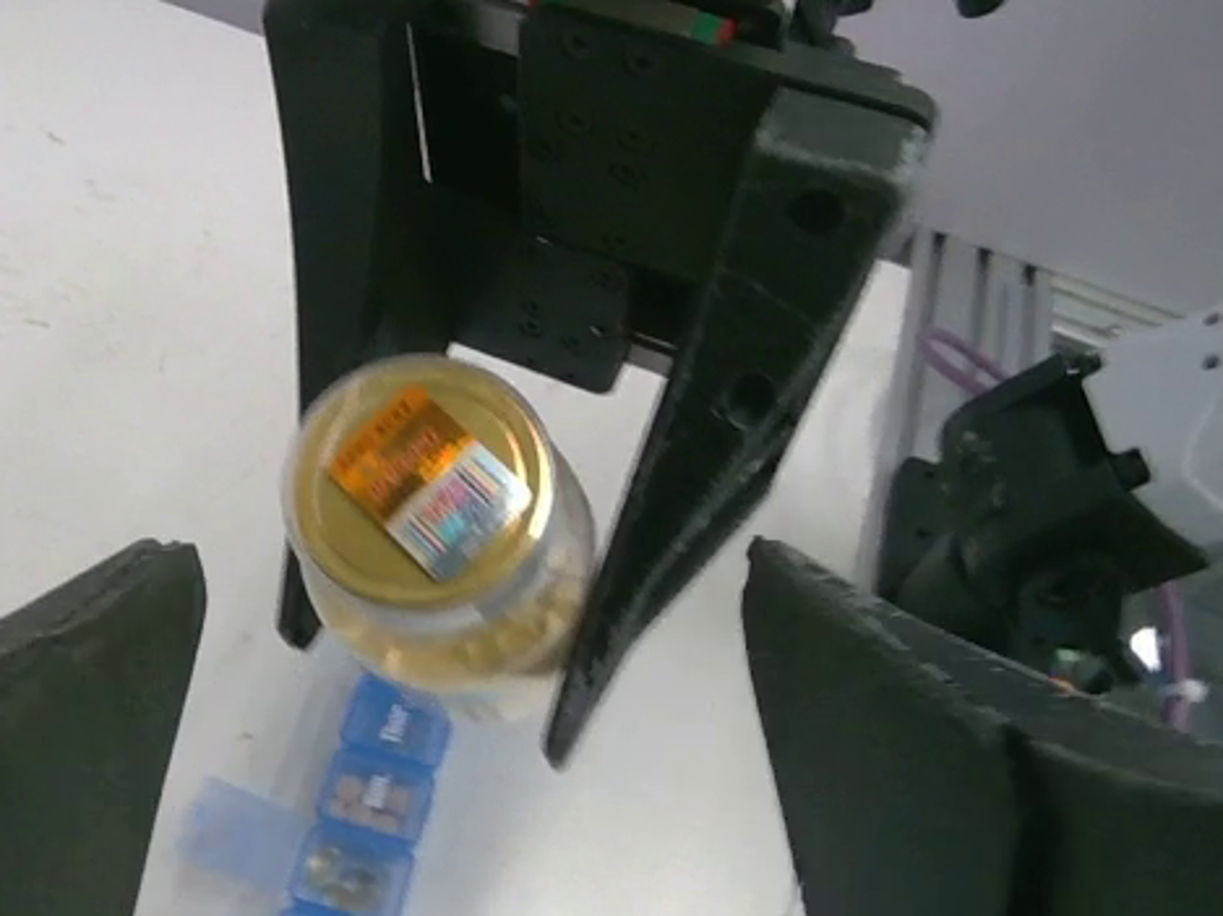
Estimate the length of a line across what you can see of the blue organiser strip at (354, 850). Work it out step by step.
Real size ≈ 3.8 cm
Opposite edges: (308, 835), (412, 869)
Size in the image = √((412 - 308)² + (869 - 835)²) = 109 px
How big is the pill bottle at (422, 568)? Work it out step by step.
Real size ≈ 5.0 cm
Opposite edges: (387, 676), (488, 371)
Size in the image = √((488 - 387)² + (676 - 371)²) = 321 px
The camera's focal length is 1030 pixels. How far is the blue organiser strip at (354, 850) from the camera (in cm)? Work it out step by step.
Depth = focal length · real size / size in the image = 1030 · 3.8 / 109 = 35.9 cm
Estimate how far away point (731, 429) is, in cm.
16.4
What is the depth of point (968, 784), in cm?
8.0
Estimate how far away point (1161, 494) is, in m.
0.326
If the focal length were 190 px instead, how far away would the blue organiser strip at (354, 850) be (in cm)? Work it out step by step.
Depth = focal length · real size / size in the image = 190 · 3.8 / 109 = 6.6 cm
